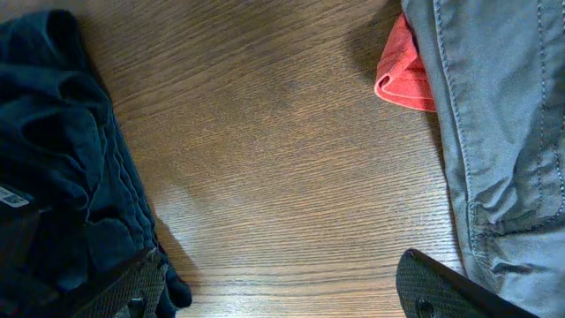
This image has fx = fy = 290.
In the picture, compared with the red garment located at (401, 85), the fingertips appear lower.
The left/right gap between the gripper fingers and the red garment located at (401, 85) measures 64 millimeters to the right.
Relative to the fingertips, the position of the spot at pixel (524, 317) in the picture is lower.
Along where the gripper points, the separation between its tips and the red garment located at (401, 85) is 82 millimeters.
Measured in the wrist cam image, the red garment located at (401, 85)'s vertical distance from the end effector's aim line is 44 millimeters up.
